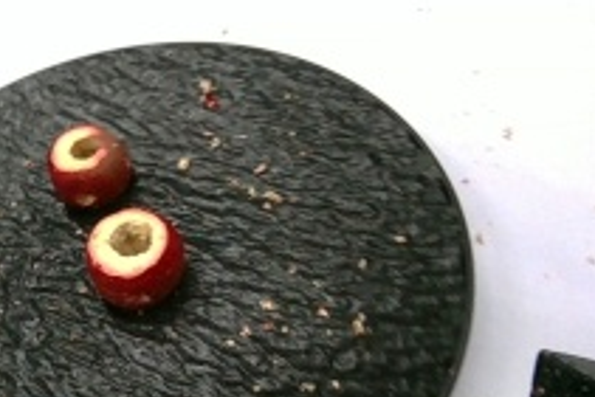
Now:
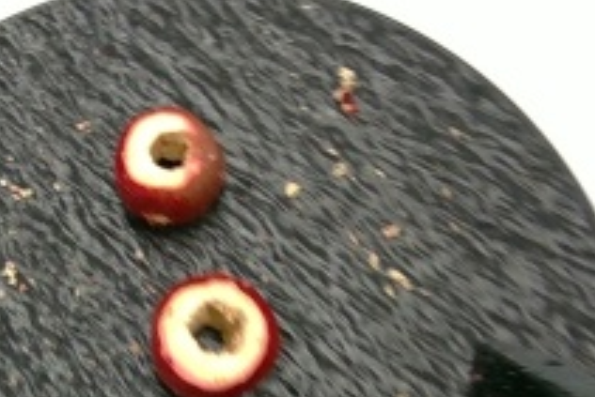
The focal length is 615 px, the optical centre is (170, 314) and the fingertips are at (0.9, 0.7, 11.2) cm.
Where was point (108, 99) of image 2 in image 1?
[43, 143]
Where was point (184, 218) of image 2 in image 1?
[106, 195]
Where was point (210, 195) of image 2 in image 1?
[119, 172]
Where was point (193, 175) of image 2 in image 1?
[102, 157]
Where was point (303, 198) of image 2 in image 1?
[192, 168]
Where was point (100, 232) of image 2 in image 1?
[48, 225]
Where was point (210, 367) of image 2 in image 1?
[128, 261]
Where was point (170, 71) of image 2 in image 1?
[84, 116]
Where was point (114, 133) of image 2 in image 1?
[46, 155]
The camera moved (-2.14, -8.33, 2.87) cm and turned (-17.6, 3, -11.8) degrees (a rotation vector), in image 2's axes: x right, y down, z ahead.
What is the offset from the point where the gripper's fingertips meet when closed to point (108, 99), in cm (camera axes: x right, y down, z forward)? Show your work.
Same point in image 1: (43, 143)
Lens distortion: small
Corrected for the turn = (43, 143) rotated by (17.6, -3, 11.8) degrees = (52, -122)
Shift in y = -122 - 99 = -221 px
Pixels from centre = -122 - 314 = -436 px
Depth = (focal length × move down - pixels from centre × move ahead) / shift = (615 × (-8.33) - (-436) × 2.87) / (-221) = (-5122.95 - (-1251.32)) / (-221) = -3871.63 / (-221) = 17.5 cm
Right of the camera = (x - centre x) × depth / focal length = (108 - 170) × 17.5 / 615 = -1.8 cm
Down from the camera = (y - centre y) × depth / focal length = (99 - 314) × 17.5 / 615 = -6.1 cm
From the fingertips = (right, down, depth) - fingertips = (-1.8, -6.1, 17.5) - (0.9, 0.7, 11.2) = (-2.7, -6.8, 6.3) cm
If I closed now, would that point be between the fingertips? no
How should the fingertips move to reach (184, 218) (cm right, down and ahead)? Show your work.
Same point in image 1: (106, 195)
Lens distortion: small
Corrected for the turn = (106, 195) rotated by (17.6, -3, 11.8) degrees = (114, -37)
Shift in y = -37 - 218 = -255 px
Pixels from centre = -37 - 314 = -351 px
Depth = (focal length × move down - pixels from centre × move ahead) / shift = (615 × (-8.33) - (-351) × 2.87) / (-255) = (-5122.95 - (-1007.37)) / (-255) = -4115.58 / (-255) = 16.1 cm
Right of the camera = (x - centre x) × depth / focal length = (184 - 170) × 16.1 / 615 = 0.4 cm
Down from the camera = (y - centre y) × depth / focal length = (218 - 314) × 16.1 / 615 = -2.5 cm
From the fingertips = (right, down, depth) - fingertips = (0.4, -2.5, 16.1) - (0.9, 0.7, 11.2) = (-0.5, -3.2, 4.9) cm
If I closed now, would that point be between the fingertips? no
